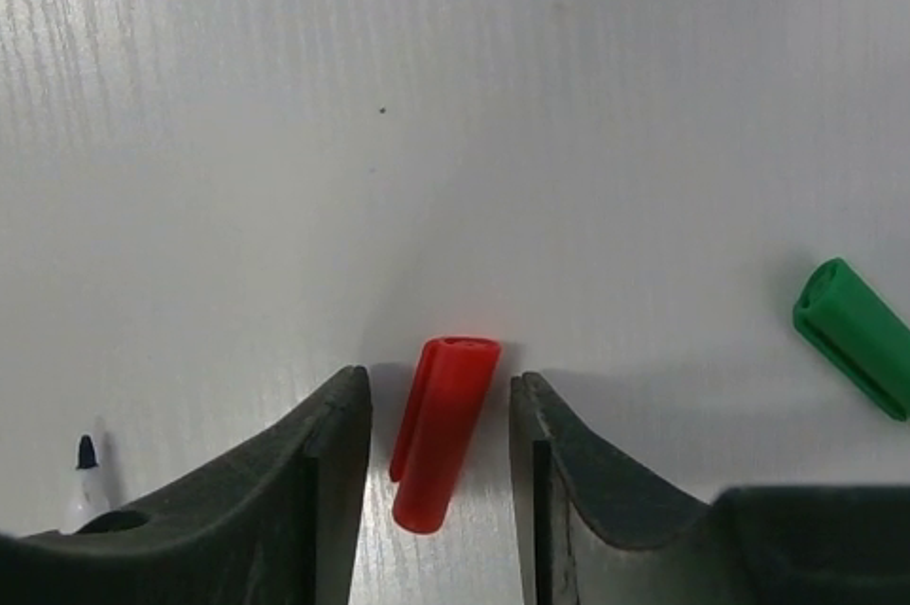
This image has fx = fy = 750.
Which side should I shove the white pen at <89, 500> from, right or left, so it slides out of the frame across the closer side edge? right
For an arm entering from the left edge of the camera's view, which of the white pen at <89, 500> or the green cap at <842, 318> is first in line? the white pen
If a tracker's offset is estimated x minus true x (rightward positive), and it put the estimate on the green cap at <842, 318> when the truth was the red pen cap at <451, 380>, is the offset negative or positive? positive
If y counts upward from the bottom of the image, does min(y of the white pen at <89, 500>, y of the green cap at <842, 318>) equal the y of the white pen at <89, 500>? yes
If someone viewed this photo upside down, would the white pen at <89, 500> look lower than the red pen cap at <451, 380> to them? no
